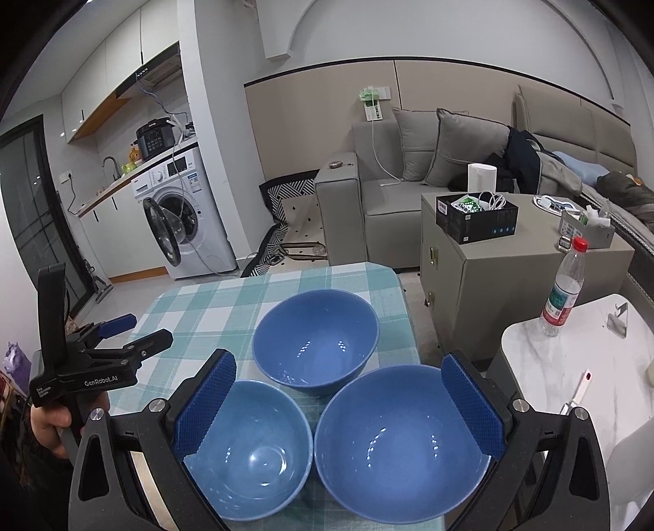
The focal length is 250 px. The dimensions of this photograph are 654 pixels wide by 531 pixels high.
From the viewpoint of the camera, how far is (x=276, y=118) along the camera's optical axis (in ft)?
4.740

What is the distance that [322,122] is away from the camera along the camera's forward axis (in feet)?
4.771

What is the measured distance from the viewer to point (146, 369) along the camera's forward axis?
0.397m

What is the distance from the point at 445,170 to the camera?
3.652ft

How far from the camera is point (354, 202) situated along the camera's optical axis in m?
1.018

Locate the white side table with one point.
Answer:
[572, 368]

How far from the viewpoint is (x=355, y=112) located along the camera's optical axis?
1393 millimetres

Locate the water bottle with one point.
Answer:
(562, 290)

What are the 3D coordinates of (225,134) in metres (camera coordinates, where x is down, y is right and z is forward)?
(-0.852, -0.650, 1.152)

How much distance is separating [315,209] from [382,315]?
1.558 metres

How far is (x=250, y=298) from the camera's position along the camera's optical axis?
21.45 inches

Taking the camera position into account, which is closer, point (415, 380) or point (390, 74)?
point (415, 380)

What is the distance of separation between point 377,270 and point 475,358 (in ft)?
1.404

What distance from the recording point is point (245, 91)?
1.304 meters

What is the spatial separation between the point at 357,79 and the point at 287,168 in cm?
82.6

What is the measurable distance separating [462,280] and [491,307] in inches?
4.89

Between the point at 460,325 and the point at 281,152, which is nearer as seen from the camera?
the point at 460,325

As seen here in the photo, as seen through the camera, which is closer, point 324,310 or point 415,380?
point 415,380

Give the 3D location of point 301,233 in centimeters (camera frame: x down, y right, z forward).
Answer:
(-36.7, -27.8, 183.9)
